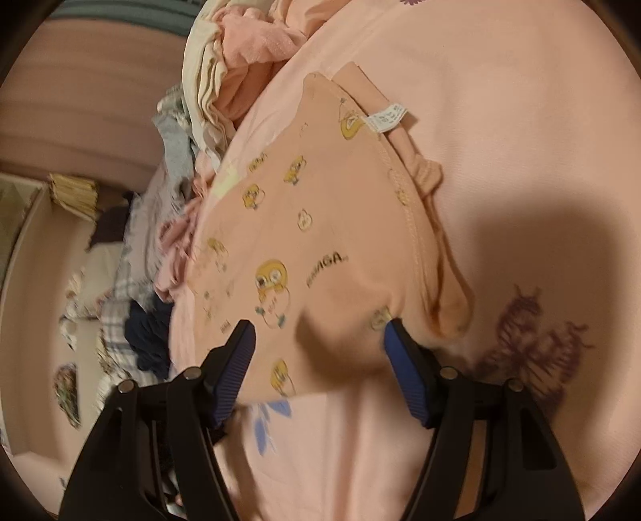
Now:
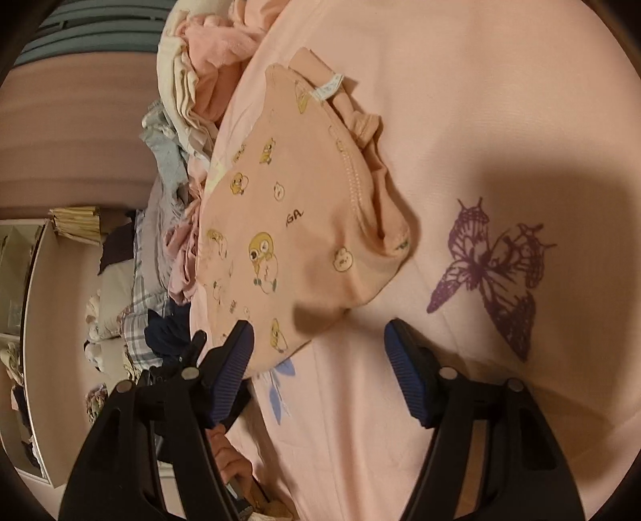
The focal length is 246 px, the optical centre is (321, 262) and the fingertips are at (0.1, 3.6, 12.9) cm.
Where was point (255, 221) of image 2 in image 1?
[268, 245]
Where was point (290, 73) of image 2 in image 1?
[334, 88]
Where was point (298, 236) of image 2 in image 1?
[322, 278]
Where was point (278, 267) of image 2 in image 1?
[290, 303]
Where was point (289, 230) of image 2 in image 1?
[311, 268]
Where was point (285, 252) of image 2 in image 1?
[301, 289]
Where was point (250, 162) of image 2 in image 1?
[271, 177]
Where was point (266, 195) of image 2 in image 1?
[286, 220]
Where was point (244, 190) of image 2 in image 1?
[258, 206]
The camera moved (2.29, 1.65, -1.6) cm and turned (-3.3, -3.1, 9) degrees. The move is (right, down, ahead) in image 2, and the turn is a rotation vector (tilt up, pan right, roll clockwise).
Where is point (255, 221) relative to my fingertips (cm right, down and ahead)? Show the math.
In image 1: (268, 245)
Lens distortion: small
Without the rotation = (268, 245) rotated by (3.3, 3.1, -9) degrees = (278, 238)
Disparity in x = 278 - 255 = 23 px
Pixels from centre = 278 - 321 = -43 px
Depth = (focal length * move right - pixels from centre * move ahead) / disparity = (246 * 2.29 - (-43) * (-1.6)) / 23 = (563.34 - 68.8) / 23 = 494.54 / 23 = 21.5 cm
Right of the camera ~ -5.9 cm
Down from the camera ~ -3.7 cm
From the fingertips = (right, down, depth) - fingertips = (-5.9, -3.7, 21.5) - (0.1, 3.6, 12.9) = (-6.0, -7.3, 8.6) cm
Would closing now pinch that exact spot? no
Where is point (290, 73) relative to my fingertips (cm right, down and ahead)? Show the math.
In image 1: (334, 88)
Lens distortion: too large to triangulate
Estimated depth ~ 16.4 cm
Right of the camera ~ -2.7 cm
Down from the camera ~ -16.1 cm
From the fingertips = (right, down, depth) - fingertips = (-2.7, -16.1, 16.4) - (0.1, 3.6, 12.9) = (-2.8, -19.7, 3.5) cm
Would closing now pinch that exact spot? no
